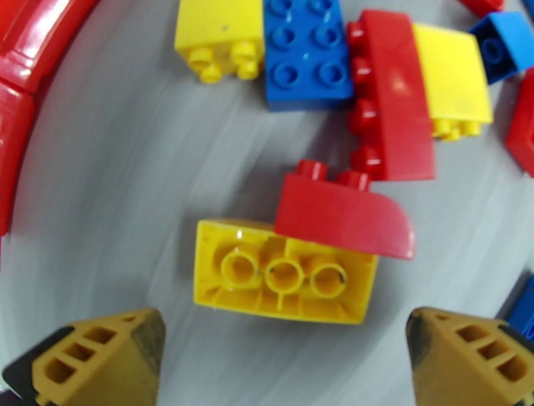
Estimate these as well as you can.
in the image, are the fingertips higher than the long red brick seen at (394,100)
No
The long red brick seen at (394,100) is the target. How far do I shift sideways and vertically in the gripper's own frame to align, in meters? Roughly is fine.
0.04 m to the right; 0.07 m up
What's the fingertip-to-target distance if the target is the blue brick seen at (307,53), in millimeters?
100 mm
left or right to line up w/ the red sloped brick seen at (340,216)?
Right
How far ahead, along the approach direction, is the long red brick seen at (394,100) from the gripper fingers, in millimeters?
29 mm
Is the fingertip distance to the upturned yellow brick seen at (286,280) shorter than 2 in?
Yes
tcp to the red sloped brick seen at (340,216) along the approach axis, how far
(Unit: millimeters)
14 mm
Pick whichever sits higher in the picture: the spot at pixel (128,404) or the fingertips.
The fingertips
